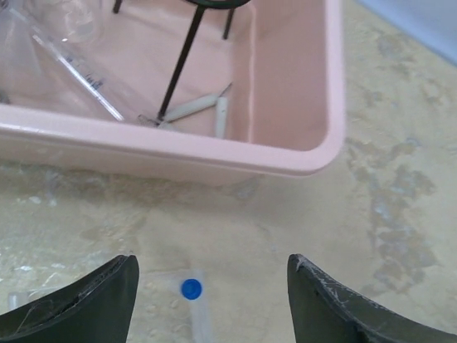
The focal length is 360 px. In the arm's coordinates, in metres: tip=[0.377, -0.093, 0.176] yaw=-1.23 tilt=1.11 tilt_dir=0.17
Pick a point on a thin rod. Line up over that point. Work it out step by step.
Thin rod: pixel (182, 62)
Going straight down, the gripper lands at: (155, 277)
Error right in the picture ≈ -0.002 m
Error up in the picture ≈ 0.148 m
Picture right, in the arm's axes = (cos(yaw), sin(yaw)) = (cos(-1.23), sin(-1.23)) = (0.334, -0.942)
Picture up, in the arm's axes = (-sin(yaw), cos(yaw)) = (0.942, 0.334)
Move = error right × picture right + error up × picture up = -0.002 × (0.334, -0.942) + 0.148 × (0.942, 0.334) = (0.139, 0.051) m
New position = tip + move = (0.377, -0.093) + (0.139, 0.051) = (0.516, -0.042) m
Length of the move = √(0.139² + 0.051²) = 0.148 m
Lined up before the move (within 0.02 m)? 0.148 ≥ 0.02, so no
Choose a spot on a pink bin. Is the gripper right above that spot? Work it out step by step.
Pink bin: pixel (277, 58)
Going straight down, the gripper lands at: (155, 277)
Error right in the picture ≈ 0.071 m
Error up in the picture ≈ 0.164 m
Picture right, in the arm's axes = (cos(yaw), sin(yaw)) = (cos(-1.23), sin(-1.23)) = (0.334, -0.942)
Picture up, in the arm's axes = (-sin(yaw), cos(yaw)) = (0.942, 0.334)
Move = error right × picture right + error up × picture up = 0.071 × (0.334, -0.942) + 0.164 × (0.942, 0.334) = (0.178, -0.012) m
New position = tip + move = (0.377, -0.093) + (0.178, -0.012) = (0.555, -0.105) m
Length of the move = √(0.178² + (-0.012)²) = 0.178 m
Lined up (within 0.02 m)? 0.178 ≥ 0.02, so no
